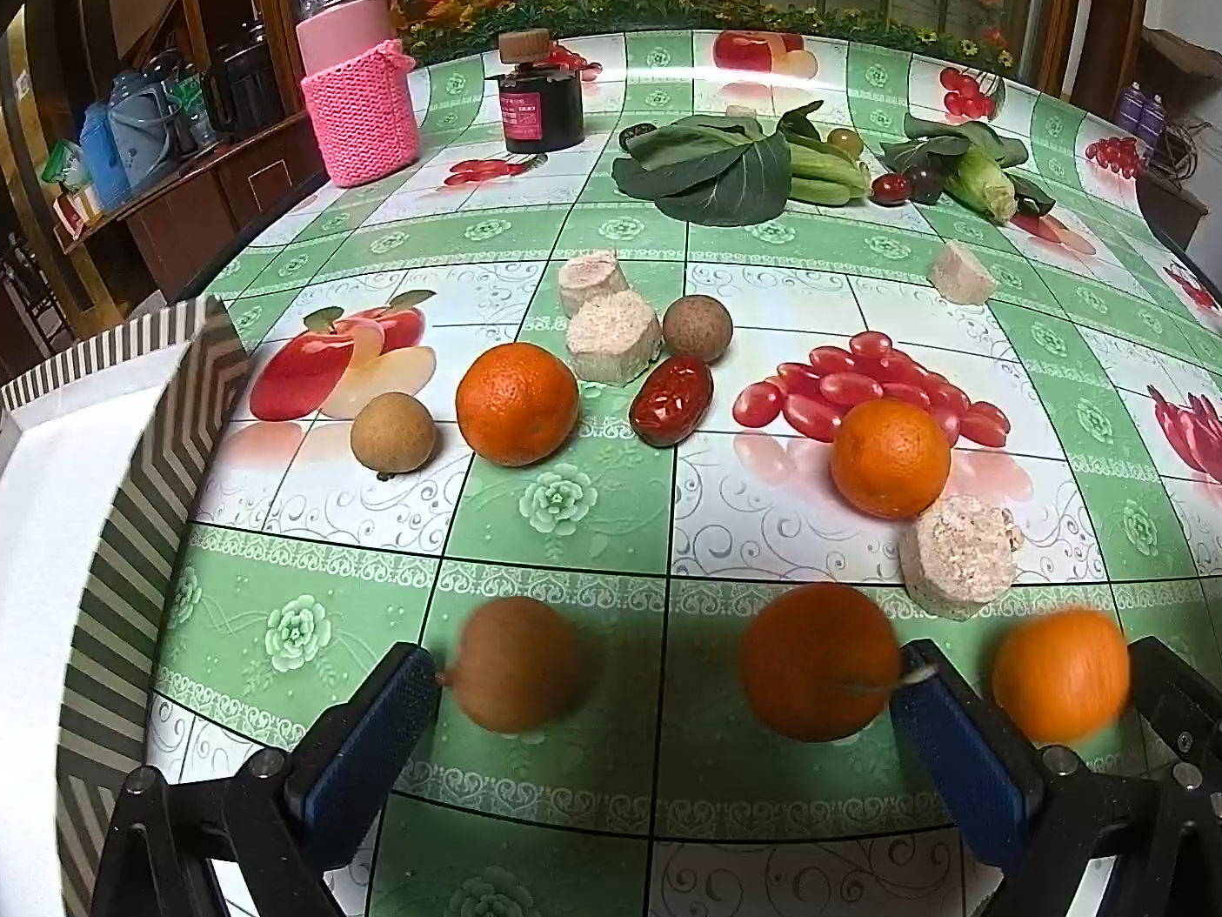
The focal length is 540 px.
Question: If the pink knit-covered jar at <357, 103> slides right in the image, does the sideways gap between it and the red date at <671, 401> get smaller?
Answer: Yes

Question: Would a gripper starting at the right edge of the image have less or more risk of hitting the pink knit-covered jar at <357, 103> than one at the left edge?
Answer: Less

